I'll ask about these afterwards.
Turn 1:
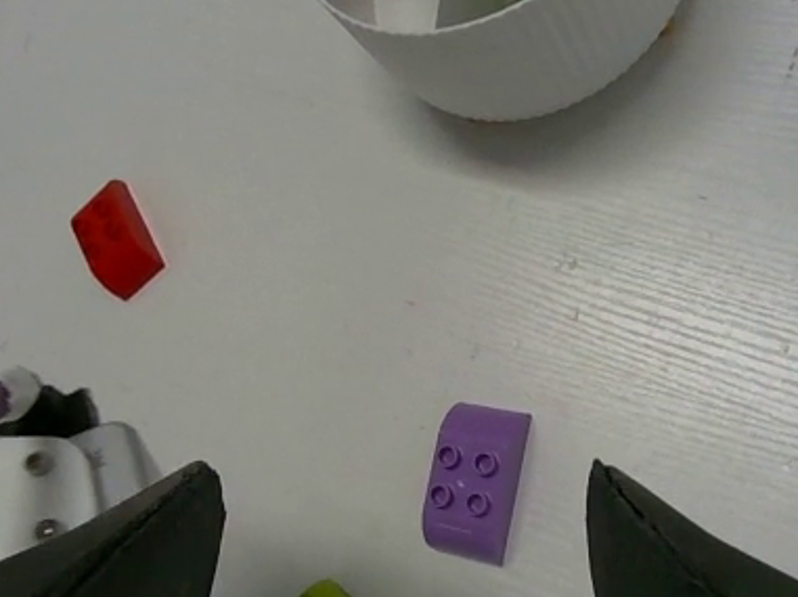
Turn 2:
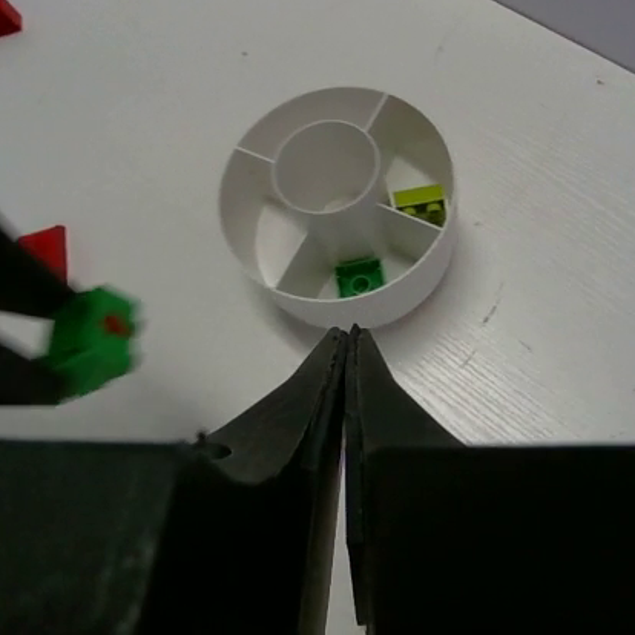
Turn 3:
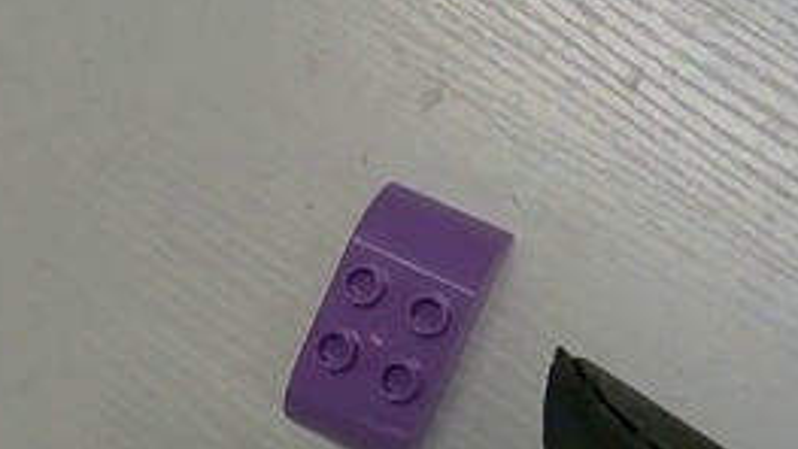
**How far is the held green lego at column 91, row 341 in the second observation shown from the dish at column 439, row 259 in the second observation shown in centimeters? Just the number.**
20.8

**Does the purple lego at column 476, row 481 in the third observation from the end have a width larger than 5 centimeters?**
no

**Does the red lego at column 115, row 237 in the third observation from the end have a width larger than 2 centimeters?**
yes

